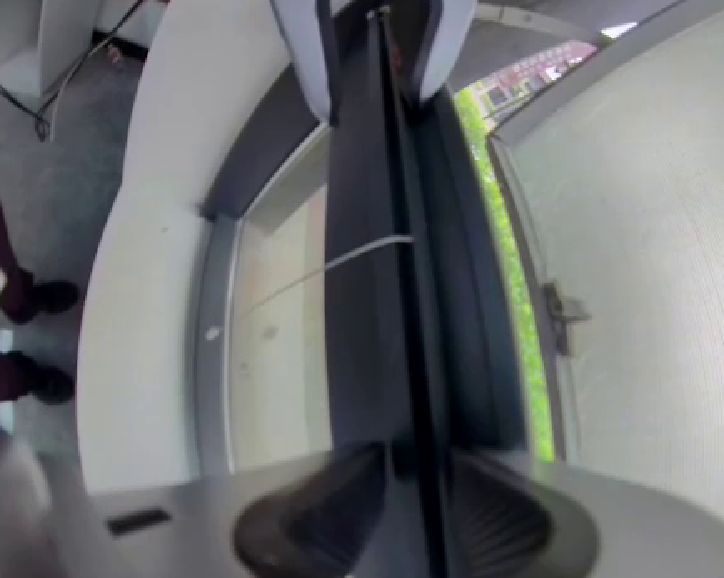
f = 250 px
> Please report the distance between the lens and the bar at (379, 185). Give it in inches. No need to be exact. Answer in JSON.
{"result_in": 6}
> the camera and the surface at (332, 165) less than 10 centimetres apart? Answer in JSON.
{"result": false}
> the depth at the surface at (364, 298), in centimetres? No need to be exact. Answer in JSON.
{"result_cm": 14}
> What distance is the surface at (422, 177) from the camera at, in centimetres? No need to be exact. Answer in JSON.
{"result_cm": 14}
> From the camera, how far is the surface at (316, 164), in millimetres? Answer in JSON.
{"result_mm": 595}
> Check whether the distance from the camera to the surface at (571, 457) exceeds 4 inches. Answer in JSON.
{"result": true}
